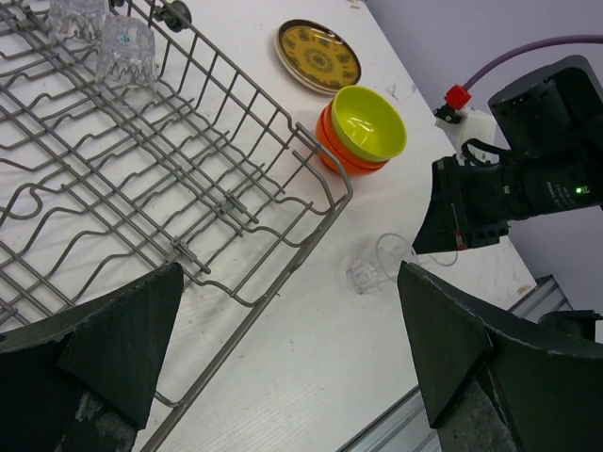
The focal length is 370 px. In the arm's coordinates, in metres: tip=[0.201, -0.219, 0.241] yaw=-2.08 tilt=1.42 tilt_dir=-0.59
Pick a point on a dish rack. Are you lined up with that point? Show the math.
Dish rack: pixel (200, 178)
Spot straight below the gripper: (172, 379)
Gap right in the picture ≈ -0.012 m (measured in the arm's xy plane; from this camera angle, the point appears right of the landing spot)
Gap up in the picture ≈ 0.212 m
Picture right, in the arm's axes = (cos(yaw), sin(yaw)) = (cos(-2.08), sin(-2.08)) = (-0.487, -0.873)
Picture up, in the arm's axes = (-sin(yaw), cos(yaw)) = (0.873, -0.487)
Move = gap right * picture right + gap up * picture up = -0.012 * (-0.487, -0.873) + 0.212 * (0.873, -0.487) = (0.191, -0.093) m
Goal = tip + move = (0.201, -0.219) + (0.191, -0.093) = (0.392, -0.312) m
Distance to move = sqrt(0.191^2 + (-0.093)^2) = 0.212 m
Lined up (within 0.02 m)? 0.212 >= 0.02, so no
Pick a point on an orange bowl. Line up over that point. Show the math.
Orange bowl: pixel (344, 153)
Spot straight below the gripper: (172, 379)
Gap right in the picture ≈ 0.146 m
Gap up in the picture ≈ 0.268 m
Picture right, in the arm's axes = (cos(yaw), sin(yaw)) = (cos(-2.08), sin(-2.08)) = (-0.487, -0.873)
Picture up, in the arm's axes = (-sin(yaw), cos(yaw)) = (0.873, -0.487)
Move = gap right * picture right + gap up * picture up = 0.146 * (-0.487, -0.873) + 0.268 * (0.873, -0.487) = (0.163, -0.258) m
Goal = tip + move = (0.201, -0.219) + (0.163, -0.258) = (0.364, -0.477) m
Distance to move = sqrt(0.163^2 + (-0.258)^2) = 0.305 m
Lined up before moving (within 0.02 m)? 0.305 >= 0.02, so no
